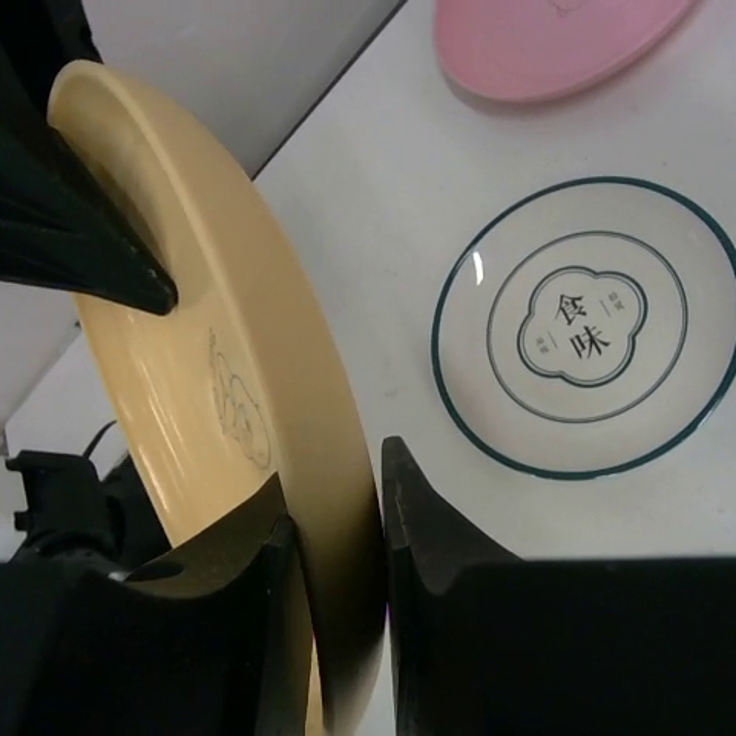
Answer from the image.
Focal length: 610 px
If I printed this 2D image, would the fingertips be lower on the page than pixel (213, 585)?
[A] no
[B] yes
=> A
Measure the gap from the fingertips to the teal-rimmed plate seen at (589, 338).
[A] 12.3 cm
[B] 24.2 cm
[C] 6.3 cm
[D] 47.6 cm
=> B
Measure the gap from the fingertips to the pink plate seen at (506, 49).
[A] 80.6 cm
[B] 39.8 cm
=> B
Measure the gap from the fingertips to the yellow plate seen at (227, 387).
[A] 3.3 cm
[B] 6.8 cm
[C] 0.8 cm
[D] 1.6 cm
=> B
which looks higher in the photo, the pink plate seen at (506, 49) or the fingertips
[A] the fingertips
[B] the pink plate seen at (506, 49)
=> B
